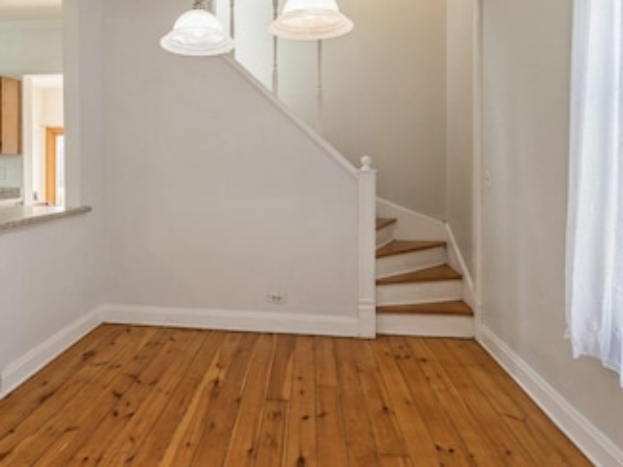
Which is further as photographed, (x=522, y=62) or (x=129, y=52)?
(x=129, y=52)

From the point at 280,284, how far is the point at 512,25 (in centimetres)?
231

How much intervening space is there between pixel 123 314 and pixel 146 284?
1.01 feet

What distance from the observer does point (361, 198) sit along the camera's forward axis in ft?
12.1

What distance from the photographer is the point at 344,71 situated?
4.83 metres

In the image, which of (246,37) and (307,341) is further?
(246,37)

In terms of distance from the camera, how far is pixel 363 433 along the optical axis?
2.49 meters

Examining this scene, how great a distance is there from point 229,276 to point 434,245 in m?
1.86

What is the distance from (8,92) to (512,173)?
15.1ft

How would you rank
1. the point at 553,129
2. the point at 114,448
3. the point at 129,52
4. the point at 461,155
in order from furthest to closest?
1. the point at 461,155
2. the point at 129,52
3. the point at 553,129
4. the point at 114,448

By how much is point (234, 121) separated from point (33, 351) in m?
2.08

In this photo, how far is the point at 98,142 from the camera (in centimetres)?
360

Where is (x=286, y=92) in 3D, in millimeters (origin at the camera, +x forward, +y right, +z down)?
(4910, -285, -1468)

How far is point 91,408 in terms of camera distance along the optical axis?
8.19ft

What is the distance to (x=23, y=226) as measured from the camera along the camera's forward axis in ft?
8.71

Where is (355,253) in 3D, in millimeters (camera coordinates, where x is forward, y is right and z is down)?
(3743, 287, 127)

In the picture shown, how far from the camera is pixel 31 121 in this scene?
4.70 meters

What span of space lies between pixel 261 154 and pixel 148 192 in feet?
3.14

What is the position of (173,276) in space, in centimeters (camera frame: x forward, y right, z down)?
(379, -112, 33)

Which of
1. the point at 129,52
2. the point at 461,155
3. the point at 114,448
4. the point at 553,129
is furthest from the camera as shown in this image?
the point at 461,155

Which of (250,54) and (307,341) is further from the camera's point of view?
(250,54)

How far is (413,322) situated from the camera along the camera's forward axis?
3.84 metres

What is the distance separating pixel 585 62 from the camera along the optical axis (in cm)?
208
